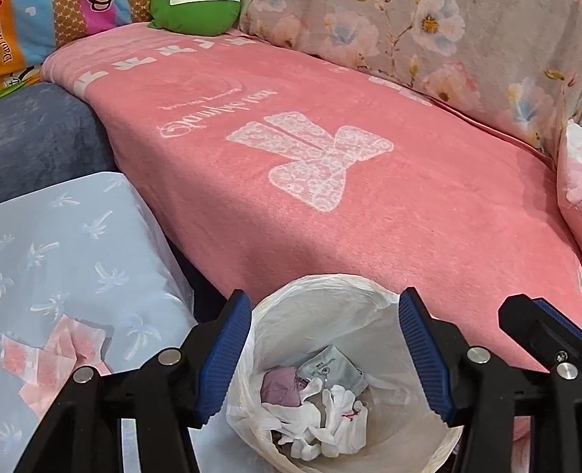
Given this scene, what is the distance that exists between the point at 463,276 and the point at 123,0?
124.4cm

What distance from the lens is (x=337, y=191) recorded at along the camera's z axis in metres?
0.44

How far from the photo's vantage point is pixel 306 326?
41.9cm

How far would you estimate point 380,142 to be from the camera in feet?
1.86

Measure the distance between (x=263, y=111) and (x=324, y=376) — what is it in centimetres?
47.9

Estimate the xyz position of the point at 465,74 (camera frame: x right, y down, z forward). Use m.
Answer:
(0.472, -0.442, 0.691)

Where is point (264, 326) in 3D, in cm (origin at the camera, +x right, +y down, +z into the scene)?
(-3.0, 10.0, 34.1)

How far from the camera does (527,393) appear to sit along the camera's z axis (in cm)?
6.2

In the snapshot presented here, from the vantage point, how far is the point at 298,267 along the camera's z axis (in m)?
0.41

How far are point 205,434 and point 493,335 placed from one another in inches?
13.26

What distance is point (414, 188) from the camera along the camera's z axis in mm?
484

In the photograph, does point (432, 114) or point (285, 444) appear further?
point (432, 114)

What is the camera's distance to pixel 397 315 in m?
0.36

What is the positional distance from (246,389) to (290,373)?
175 mm

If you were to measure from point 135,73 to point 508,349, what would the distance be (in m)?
0.88

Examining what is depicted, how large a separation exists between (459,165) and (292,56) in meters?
0.62

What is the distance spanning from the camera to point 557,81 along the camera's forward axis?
0.53 metres

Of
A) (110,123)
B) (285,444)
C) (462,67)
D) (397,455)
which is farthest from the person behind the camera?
(462,67)

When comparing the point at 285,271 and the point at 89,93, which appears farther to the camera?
the point at 89,93

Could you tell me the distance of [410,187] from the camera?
0.48m

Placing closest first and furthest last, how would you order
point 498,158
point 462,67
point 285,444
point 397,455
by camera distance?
point 397,455 → point 285,444 → point 498,158 → point 462,67

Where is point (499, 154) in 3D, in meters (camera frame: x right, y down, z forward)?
(0.513, -0.197, 0.641)
